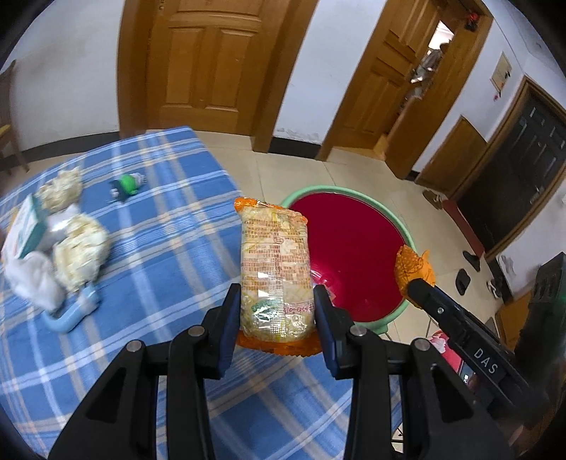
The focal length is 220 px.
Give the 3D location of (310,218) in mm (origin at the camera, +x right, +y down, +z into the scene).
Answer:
(55, -29, 397)

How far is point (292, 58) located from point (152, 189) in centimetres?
108.9

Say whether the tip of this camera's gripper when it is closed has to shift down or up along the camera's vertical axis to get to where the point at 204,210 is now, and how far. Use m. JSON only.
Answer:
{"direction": "up", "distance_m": 0.063}

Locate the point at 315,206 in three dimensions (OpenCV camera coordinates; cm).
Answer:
(6.1, -4.9, 37.7)

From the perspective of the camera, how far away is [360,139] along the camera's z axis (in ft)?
5.832

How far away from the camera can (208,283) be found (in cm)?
18.7

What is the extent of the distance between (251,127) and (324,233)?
4.072 feet

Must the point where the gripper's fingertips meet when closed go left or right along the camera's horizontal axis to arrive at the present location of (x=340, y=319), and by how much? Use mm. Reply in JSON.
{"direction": "right", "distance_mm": 26}

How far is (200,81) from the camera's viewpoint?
105.0cm

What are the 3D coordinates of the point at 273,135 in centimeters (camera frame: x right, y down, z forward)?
(-4.5, -62.3, 126.7)

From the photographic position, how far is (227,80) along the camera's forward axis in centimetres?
108.5

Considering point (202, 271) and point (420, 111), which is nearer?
point (202, 271)

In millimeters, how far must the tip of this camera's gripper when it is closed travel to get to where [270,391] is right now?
93

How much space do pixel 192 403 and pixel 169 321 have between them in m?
0.132

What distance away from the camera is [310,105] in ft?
3.703

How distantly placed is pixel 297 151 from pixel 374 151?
1.075 m

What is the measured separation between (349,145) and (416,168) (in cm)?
70.1

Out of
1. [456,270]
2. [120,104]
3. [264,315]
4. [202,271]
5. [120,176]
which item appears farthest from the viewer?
[456,270]

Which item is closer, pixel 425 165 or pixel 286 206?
pixel 286 206

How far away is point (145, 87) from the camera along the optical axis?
947 millimetres

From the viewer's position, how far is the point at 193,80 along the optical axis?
3.377 ft

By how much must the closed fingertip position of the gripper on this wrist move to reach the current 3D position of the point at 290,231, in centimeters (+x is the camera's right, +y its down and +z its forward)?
(0.7, -3.7, 0.1)

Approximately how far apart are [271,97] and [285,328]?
125.0cm

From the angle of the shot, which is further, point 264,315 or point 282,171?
point 282,171

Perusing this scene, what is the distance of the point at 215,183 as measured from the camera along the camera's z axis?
27.0 centimetres

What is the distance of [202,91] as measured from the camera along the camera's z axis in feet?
3.623

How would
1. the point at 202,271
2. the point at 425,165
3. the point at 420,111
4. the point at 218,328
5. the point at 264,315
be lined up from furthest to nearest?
1. the point at 425,165
2. the point at 420,111
3. the point at 202,271
4. the point at 264,315
5. the point at 218,328
